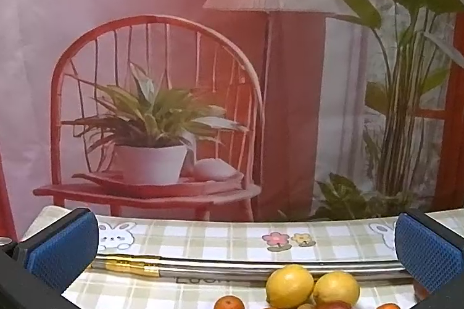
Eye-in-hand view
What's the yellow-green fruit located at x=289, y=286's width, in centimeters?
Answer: 5.9 centimeters
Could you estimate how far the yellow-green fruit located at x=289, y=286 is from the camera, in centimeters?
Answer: 53.5 centimeters
